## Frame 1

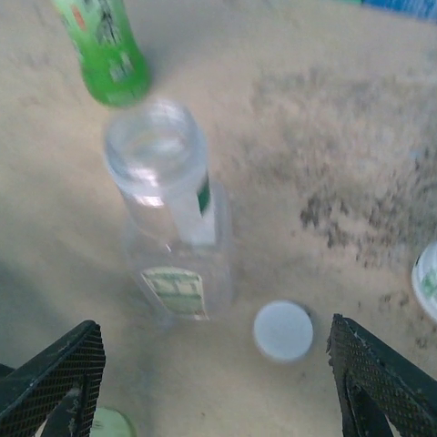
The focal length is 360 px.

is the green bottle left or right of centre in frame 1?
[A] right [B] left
B
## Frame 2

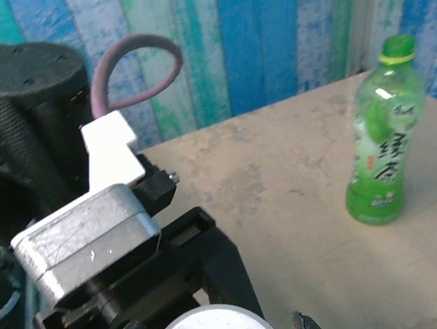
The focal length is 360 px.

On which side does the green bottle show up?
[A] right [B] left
A
